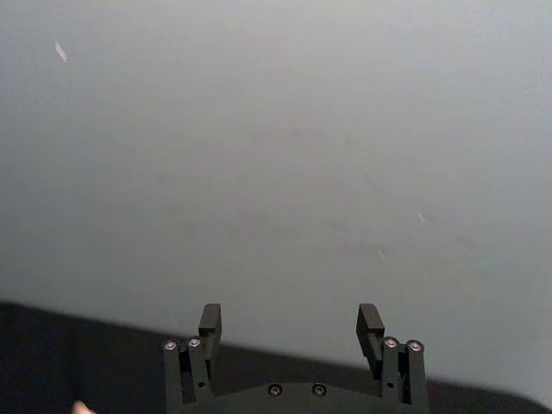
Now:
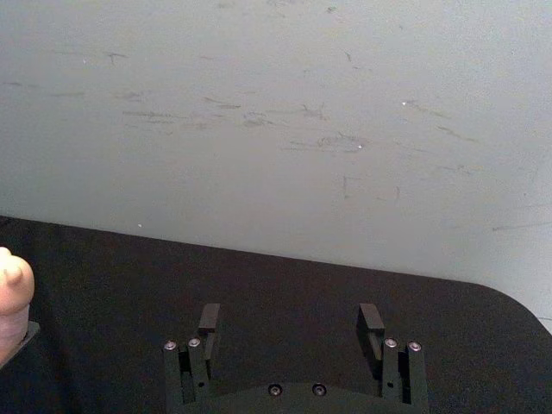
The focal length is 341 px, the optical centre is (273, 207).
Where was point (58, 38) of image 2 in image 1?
[115, 162]
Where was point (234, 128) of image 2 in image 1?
[263, 236]
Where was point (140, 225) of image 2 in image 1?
[173, 322]
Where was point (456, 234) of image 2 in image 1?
[485, 338]
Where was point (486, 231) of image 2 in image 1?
[516, 336]
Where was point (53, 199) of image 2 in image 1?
[96, 295]
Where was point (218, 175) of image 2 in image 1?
[248, 277]
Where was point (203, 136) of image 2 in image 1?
[235, 243]
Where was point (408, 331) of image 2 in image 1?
out of view
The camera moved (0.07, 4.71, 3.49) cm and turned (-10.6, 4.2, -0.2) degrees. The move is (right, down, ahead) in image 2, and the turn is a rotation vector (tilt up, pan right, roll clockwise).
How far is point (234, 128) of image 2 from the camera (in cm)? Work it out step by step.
In image 1: (263, 236)
Lens distortion: small
Corrected for the turn = (263, 236) rotated by (10.6, -4.2, 0.2) degrees = (238, 173)
Shift in y = 173 − 128 = 45 px
Pixels from centre = 173 − 207 = -34 px
Depth = (focal length × move down − pixels from centre × move ahead) ÷ shift = (341 × 4.71 − (-34) × 3.49) ÷ 45 = (1606.11 − (-118.66)) ÷ 45 = 1724.77 ÷ 45 = 38.3 cm
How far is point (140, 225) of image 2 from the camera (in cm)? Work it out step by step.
In image 1: (173, 322)
Lens distortion: small
Corrected for the turn = (173, 322) rotated by (10.6, -4.2, 0.2) degrees = (150, 257)
Shift in y = 257 − 225 = 32 px
Pixels from centre = 257 − 207 = 50 px
Depth = (focal length × move down − pixels from centre × move ahead) ÷ shift = (341 × 4.71 − 50 × 3.49) ÷ 32 = (1606.11 − 174.5) ÷ 32 = 1431.61 ÷ 32 = 44.7 cm
